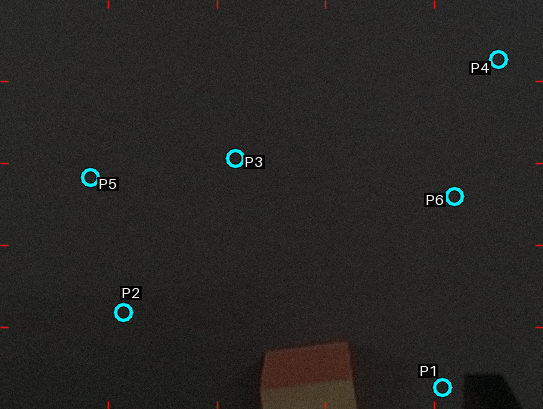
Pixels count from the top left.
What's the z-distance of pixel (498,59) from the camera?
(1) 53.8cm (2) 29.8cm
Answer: (1) 53.8cm
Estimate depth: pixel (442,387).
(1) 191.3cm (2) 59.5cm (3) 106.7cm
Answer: (2) 59.5cm
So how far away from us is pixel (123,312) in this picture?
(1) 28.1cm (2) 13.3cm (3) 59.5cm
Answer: (3) 59.5cm
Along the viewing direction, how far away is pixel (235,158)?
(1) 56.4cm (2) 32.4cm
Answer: (1) 56.4cm
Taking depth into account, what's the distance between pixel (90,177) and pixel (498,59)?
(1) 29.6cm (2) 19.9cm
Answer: (1) 29.6cm
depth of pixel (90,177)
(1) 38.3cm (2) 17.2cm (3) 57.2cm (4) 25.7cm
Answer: (3) 57.2cm
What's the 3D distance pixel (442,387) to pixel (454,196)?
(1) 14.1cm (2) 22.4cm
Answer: (1) 14.1cm
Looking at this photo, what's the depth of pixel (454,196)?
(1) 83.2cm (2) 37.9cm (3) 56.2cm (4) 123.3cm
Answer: (3) 56.2cm
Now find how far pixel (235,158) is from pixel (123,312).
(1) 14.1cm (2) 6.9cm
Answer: (1) 14.1cm
